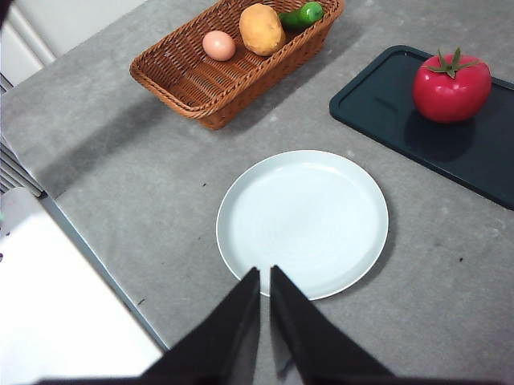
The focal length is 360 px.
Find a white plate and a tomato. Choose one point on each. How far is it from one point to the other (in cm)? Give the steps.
White plate: pixel (306, 212), depth: about 41.0 cm
Tomato: pixel (452, 83), depth: about 39.2 cm
Offset in the image plane: about 20.9 cm
Depth offset = 41.0 - 39.2 = 1.8 cm
Straight-line distance = sqrt(offset in the image plane^2 + depth offset^2) = sqrt(20.9^2 + 1.8^2) = 21.0 cm
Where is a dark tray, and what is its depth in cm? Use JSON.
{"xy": [470, 151], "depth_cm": 41.0}
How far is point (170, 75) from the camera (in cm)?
58.8
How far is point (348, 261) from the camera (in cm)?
36.9
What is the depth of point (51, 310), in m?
0.411
